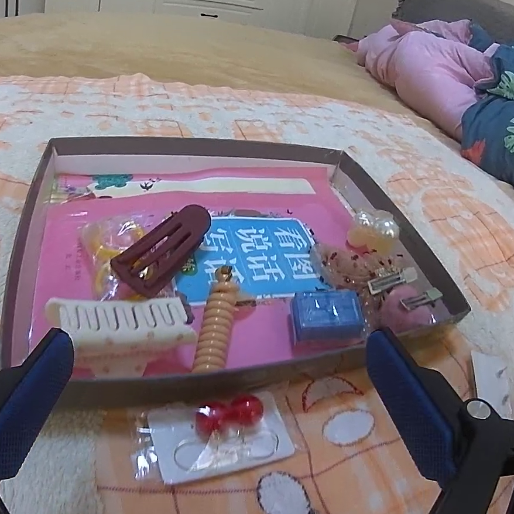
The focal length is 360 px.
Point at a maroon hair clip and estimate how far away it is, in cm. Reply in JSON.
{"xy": [160, 251], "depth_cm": 22.6}
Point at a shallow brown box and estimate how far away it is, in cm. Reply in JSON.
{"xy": [406, 230], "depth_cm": 28.7}
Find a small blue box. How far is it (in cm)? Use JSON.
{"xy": [325, 314], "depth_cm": 20.6}
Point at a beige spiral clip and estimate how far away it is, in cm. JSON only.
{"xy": [215, 329], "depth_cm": 19.7}
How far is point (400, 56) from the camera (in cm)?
80.9
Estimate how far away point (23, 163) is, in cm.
31.4
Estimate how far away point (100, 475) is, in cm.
13.4
